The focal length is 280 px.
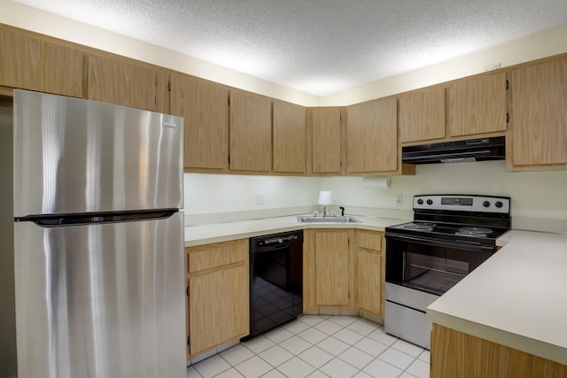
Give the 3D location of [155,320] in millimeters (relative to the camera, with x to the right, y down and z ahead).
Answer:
(-705, 727, 1526)

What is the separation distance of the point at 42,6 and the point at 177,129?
124 centimetres

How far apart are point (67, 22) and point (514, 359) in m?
2.89

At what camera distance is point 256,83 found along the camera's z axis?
9.71 ft

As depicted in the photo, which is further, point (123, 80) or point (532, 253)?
point (123, 80)

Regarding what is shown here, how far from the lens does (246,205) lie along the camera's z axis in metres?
2.89

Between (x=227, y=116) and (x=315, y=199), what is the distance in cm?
176

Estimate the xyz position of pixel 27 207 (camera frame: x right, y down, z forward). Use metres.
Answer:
(-1.08, 0.08, 1.17)

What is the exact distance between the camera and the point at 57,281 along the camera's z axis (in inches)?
47.9

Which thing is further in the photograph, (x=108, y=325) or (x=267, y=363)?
(x=267, y=363)

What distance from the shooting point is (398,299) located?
234 centimetres

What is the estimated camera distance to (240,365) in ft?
6.61

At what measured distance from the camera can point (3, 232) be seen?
60.9 inches

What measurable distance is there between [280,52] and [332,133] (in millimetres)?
1004

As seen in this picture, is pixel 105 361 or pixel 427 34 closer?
pixel 105 361

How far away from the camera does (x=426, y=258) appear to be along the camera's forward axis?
2236 millimetres

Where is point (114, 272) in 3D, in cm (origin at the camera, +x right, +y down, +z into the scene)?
(-83, 41, 136)

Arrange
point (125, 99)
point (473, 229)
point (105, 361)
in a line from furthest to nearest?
point (473, 229)
point (125, 99)
point (105, 361)

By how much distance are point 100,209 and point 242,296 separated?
49.8 inches

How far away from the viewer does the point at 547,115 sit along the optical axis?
6.20 ft

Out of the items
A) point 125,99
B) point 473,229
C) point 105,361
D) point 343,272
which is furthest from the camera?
point 343,272

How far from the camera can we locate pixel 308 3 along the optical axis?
68.7 inches

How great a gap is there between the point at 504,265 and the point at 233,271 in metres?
1.67
